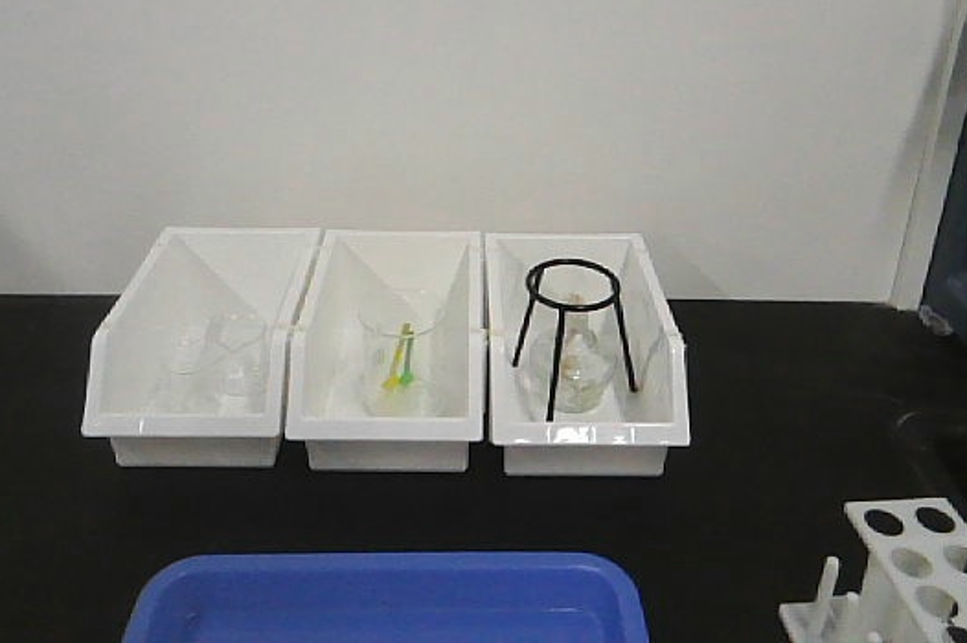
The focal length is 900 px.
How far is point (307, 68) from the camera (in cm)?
88.8
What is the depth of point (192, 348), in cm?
89.4
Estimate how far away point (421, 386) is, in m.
0.839
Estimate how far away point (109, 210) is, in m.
0.963
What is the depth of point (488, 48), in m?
0.880
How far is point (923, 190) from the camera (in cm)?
92.1
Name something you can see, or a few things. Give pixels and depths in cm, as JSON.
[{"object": "glass beaker with spatulas", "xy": [398, 373], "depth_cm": 81.9}, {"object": "green plastic spatula", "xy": [407, 377], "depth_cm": 83.0}, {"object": "yellow plastic spatula", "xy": [394, 379], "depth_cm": 82.3}, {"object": "small glass beaker", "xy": [204, 359], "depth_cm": 87.5}, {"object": "black metal tripod stand", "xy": [587, 261], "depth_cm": 88.2}, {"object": "round glass flask", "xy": [587, 338], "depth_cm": 80.8}]
